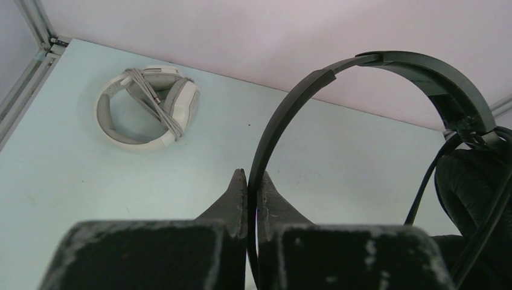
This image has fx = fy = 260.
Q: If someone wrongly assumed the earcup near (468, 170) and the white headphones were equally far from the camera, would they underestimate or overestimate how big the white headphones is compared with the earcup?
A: underestimate
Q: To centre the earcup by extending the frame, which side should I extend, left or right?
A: right
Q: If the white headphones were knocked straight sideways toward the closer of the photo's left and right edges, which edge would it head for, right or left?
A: left
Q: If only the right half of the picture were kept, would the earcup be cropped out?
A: no
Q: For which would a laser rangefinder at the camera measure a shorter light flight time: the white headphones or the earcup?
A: the earcup
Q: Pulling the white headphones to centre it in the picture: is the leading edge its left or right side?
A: right
